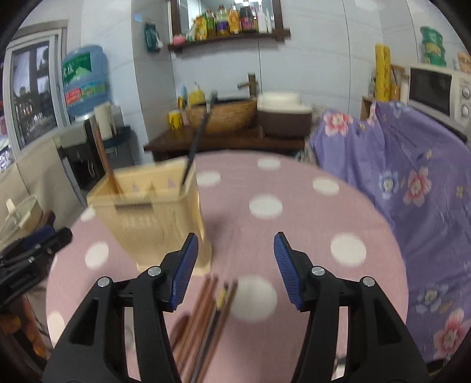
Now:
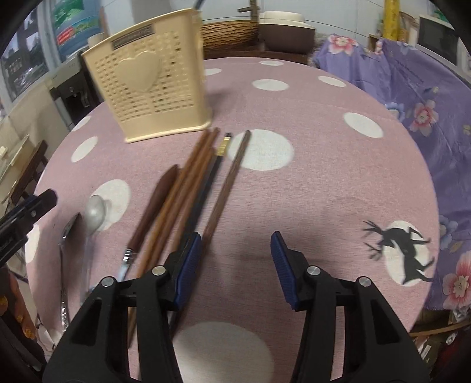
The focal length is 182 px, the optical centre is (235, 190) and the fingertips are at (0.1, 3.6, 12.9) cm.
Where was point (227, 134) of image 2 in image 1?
[224, 284]
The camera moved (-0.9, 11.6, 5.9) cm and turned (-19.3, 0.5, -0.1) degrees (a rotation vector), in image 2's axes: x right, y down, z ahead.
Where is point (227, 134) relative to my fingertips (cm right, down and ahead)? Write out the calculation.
Same point in image 1: (224, 284)
Lens distortion: too large to triangulate
Depth: about 20.5 cm
Right of the camera: about -1.0 cm
Down from the camera: about -6.5 cm
Offset = (right, down, depth) - fingertips = (-1.0, -6.5, 20.5) - (0.1, 3.6, 12.9) = (-1.1, -10.1, 7.6) cm
If I closed now, would that point be between the fingertips? no
